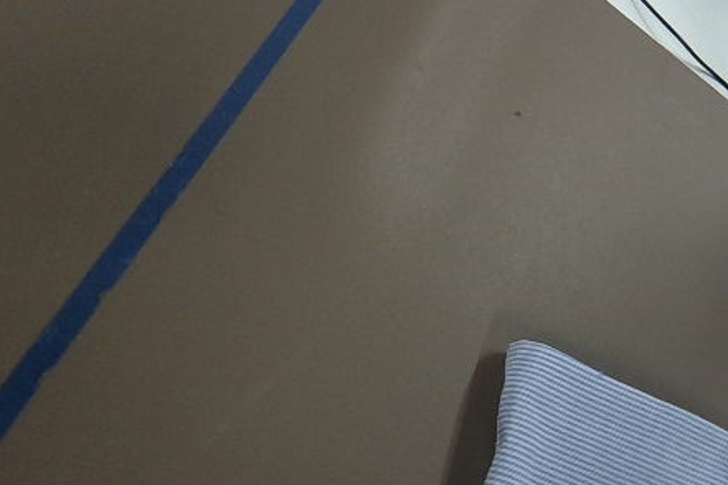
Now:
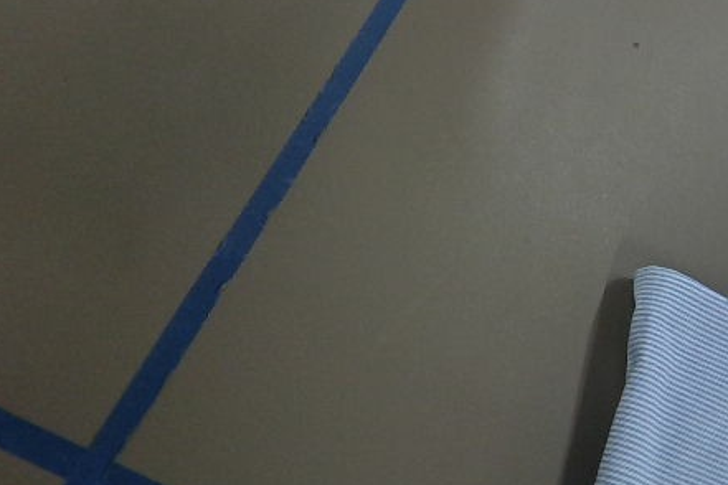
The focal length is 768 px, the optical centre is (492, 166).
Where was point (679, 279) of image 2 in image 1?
[550, 354]
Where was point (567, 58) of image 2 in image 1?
[443, 128]
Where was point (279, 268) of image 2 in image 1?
[110, 353]
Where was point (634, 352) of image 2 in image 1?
[502, 431]
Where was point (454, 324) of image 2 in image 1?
[306, 407]
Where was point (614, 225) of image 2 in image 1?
[489, 297]
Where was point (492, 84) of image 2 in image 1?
[360, 156]
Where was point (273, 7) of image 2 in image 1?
[121, 81]
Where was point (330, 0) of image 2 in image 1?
[186, 74]
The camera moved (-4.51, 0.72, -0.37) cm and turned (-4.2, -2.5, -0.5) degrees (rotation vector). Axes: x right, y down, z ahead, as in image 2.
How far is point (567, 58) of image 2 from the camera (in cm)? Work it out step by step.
Same point in image 1: (443, 128)
Lens distortion: small
Without the rotation = (443, 128) rotated by (4.2, 2.5, 0.5) degrees = (477, 71)
Disparity in x = 477 - 567 = -90 px
Pixels from centre = 477 - 492 = -15 px
Depth = (focal length * move right - pixels from centre * move ahead) / disparity = (768 * (-4.51) - (-15) * (-0.37)) / (-90) = (-3463.68 - 5.55) / (-90) = -3469.23 / (-90) = 38.5 cm
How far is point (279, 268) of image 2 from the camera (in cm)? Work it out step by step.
Same point in image 1: (110, 353)
Lens distortion: small
Without the rotation = (110, 353) rotated by (4.2, 2.5, 0.5) degrees = (155, 288)
Disparity in x = 155 - 279 = -124 px
Pixels from centre = 155 - 492 = -337 px
Depth = (focal length * move right - pixels from centre * move ahead) / disparity = (768 * (-4.51) - (-337) * (-0.37)) / (-124) = (-3463.68 - 124.69) / (-124) = -3588.37 / (-124) = 28.9 cm
